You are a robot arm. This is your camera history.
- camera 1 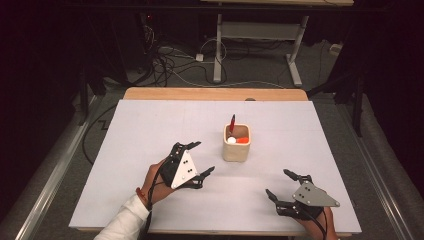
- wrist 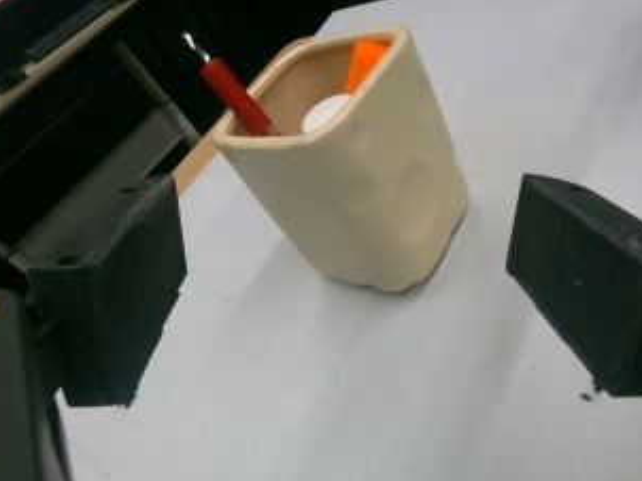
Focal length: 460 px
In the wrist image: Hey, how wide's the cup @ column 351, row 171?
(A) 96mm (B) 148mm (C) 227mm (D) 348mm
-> A
